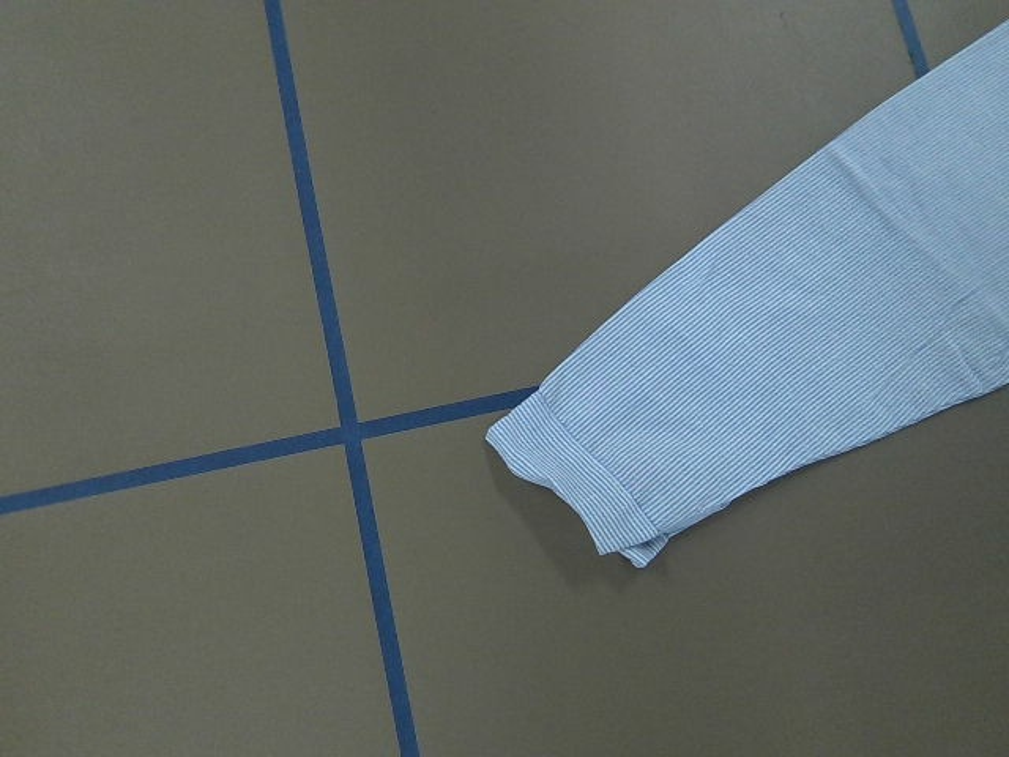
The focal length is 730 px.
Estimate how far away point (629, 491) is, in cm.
40.6
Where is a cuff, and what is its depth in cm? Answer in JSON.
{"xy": [538, 448], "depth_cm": 41.8}
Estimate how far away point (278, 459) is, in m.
0.420
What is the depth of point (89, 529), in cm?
41.0
